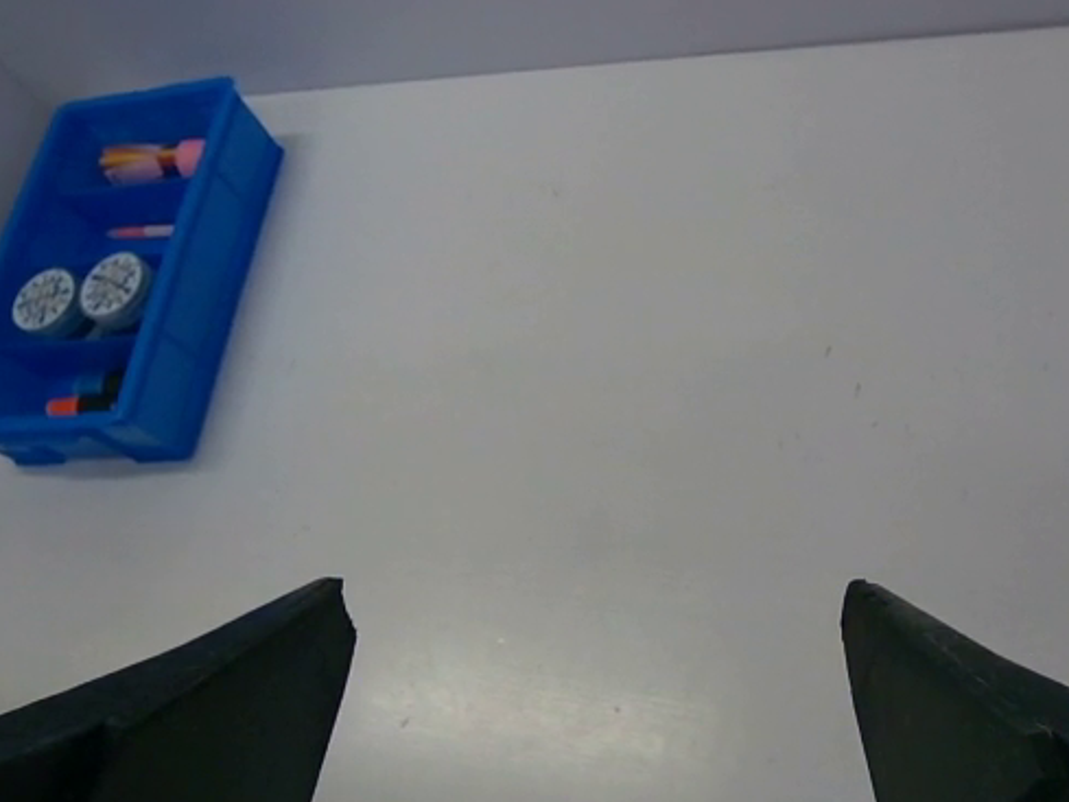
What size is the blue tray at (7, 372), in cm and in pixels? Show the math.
Real span: about 36.3 cm
Edges: (47, 463), (202, 82)
Apparent span = sqrt((202 - 47)^2 + (463 - 82)^2) = 411 px
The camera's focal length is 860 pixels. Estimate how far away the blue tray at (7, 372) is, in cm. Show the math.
Distance from the camera = focal length * real span / apparent span = 860 * 36.3 / 411 = 76.0 cm
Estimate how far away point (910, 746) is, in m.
0.114
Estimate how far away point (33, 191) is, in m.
0.764
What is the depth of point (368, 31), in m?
0.778
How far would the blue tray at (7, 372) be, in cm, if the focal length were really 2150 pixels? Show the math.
Distance from the camera = focal length * real span / apparent span = 2150 * 36.3 / 411 = 189.9 cm
